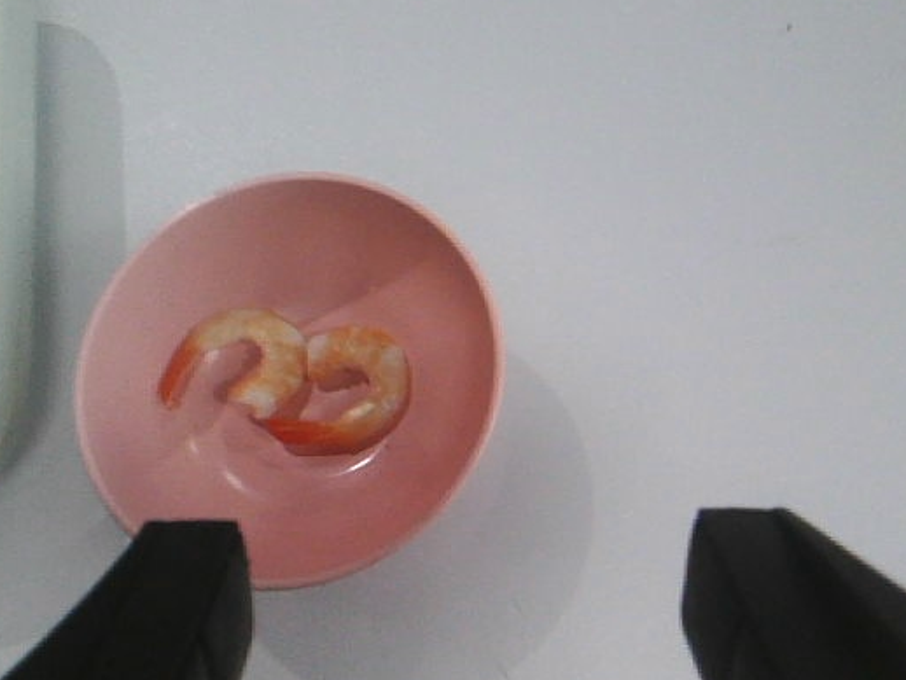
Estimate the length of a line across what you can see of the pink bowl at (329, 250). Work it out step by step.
True size ≈ 12.9 cm
Opposite edges: (105, 293), (475, 455)
Size in pixels = √((475 - 105)² + (455 - 293)²) = 404 px
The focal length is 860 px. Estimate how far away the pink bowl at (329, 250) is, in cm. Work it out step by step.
Depth = focal length · true size / size in pixels = 860 · 12.9 / 404 = 27.5 cm
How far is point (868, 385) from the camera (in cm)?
30.8
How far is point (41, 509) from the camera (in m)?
0.32
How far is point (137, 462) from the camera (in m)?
0.28
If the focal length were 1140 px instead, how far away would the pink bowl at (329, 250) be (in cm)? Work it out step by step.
Depth = focal length · true size / size in pixels = 1140 · 12.9 / 404 = 36.4 cm
